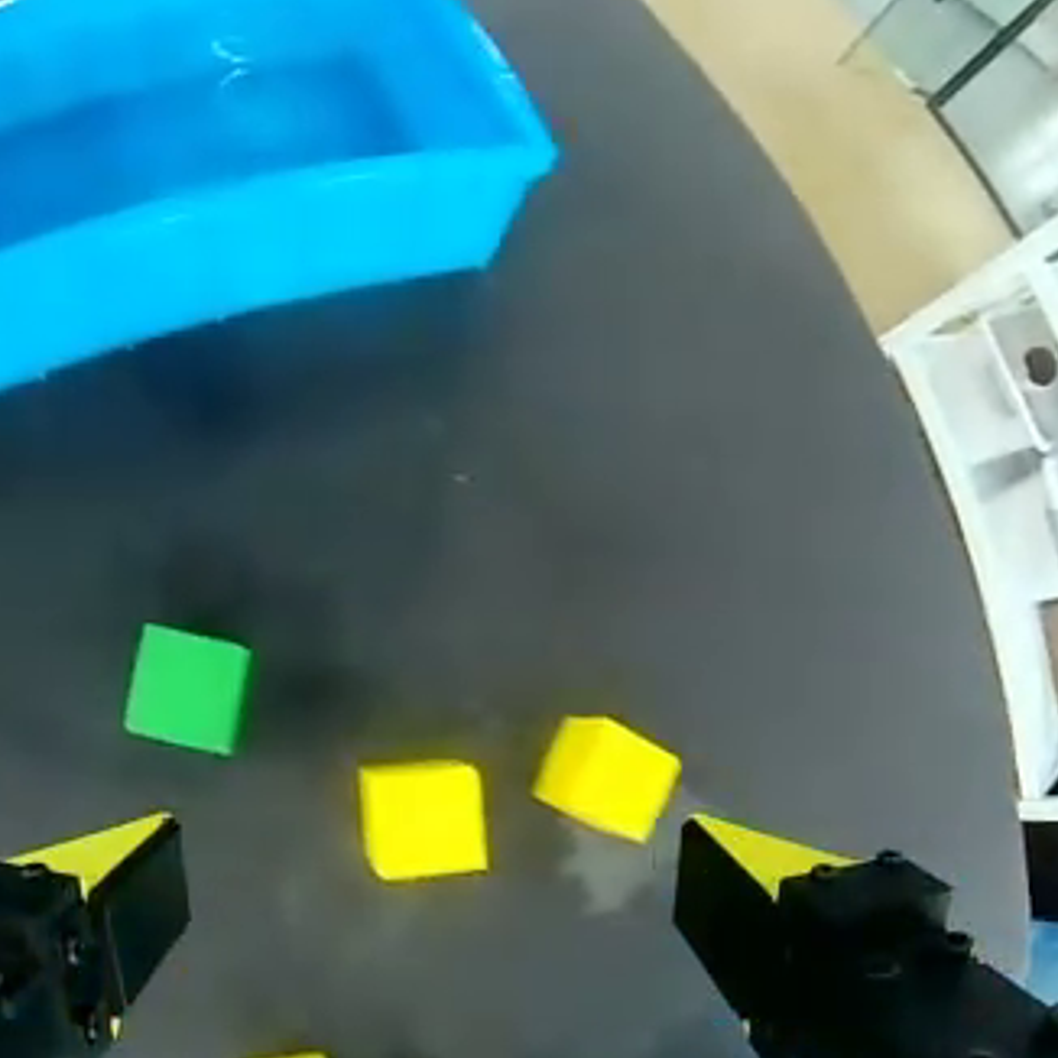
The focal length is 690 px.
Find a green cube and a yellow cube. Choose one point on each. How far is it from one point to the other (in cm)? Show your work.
Green cube: at (193, 683), depth ≈ 17.4 cm
Yellow cube: at (426, 822), depth ≈ 17.9 cm
Gap in the image plane ≈ 7.3 cm
Depth gap = 17.9 − 17.4 = 0.5 cm
Total distance = √(gap in the image plane² + depth gap²) = √(7.3² + 0.5²) = 7.3 cm
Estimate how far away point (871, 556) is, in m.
0.267
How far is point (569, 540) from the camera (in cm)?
23.6
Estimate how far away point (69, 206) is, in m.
0.219
